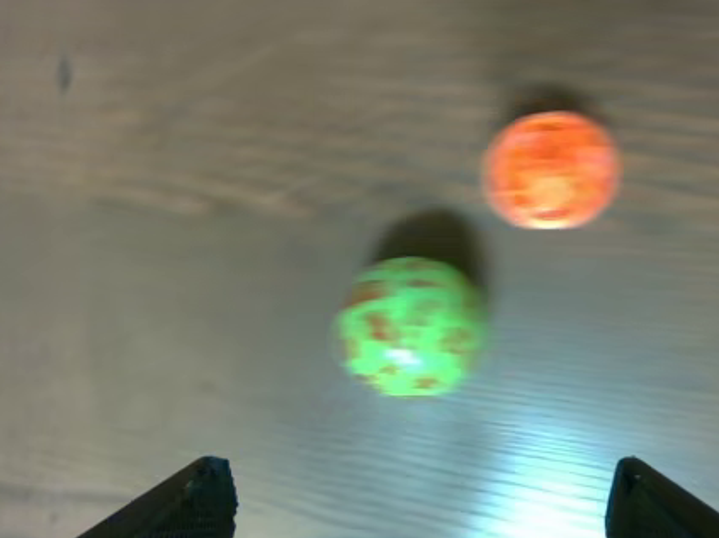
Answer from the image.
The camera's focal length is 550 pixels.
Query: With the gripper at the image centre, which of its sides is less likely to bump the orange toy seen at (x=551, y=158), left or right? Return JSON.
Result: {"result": "left"}
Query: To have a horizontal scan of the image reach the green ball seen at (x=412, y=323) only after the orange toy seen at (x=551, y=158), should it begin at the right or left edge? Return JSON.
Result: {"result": "right"}
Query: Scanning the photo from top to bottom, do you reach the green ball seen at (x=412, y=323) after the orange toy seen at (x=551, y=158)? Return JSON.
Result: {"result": "yes"}
